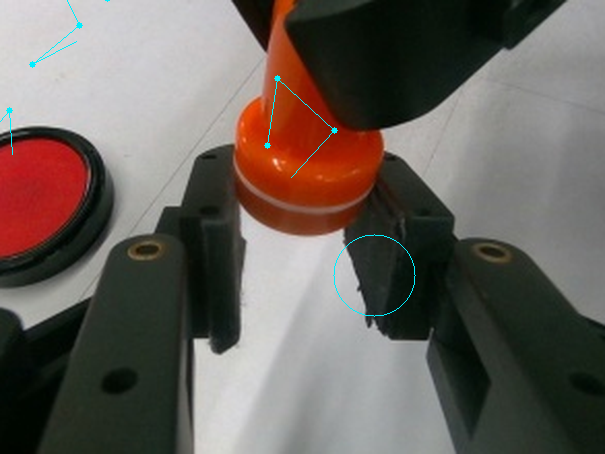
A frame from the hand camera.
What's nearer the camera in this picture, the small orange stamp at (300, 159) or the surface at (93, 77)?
the small orange stamp at (300, 159)

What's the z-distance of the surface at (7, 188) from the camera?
0.166 m

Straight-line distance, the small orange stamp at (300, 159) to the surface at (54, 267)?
0.120 m

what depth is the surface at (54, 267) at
0.157 m

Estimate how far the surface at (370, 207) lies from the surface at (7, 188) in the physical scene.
0.148 m

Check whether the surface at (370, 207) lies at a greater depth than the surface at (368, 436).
no

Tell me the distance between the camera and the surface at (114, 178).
0.184 m

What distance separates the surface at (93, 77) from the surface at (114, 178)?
0.067 m

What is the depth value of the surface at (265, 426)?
0.136 m

